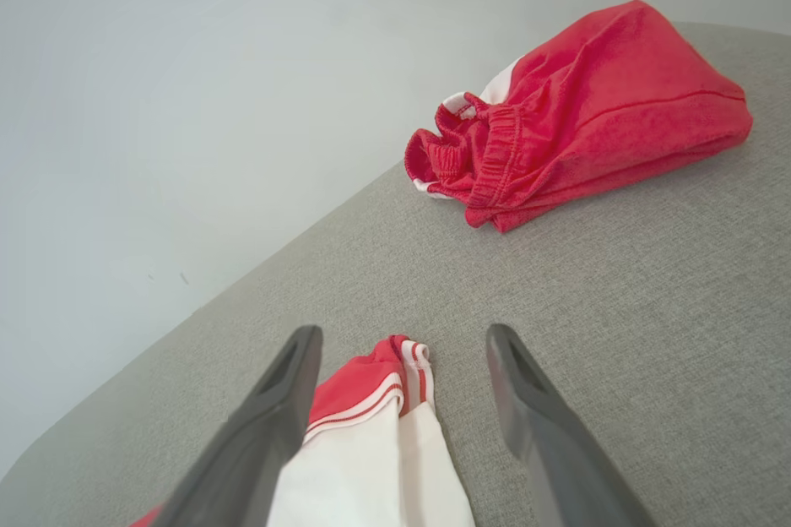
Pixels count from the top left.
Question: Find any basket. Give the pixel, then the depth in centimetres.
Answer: I can't find the basket in this picture.

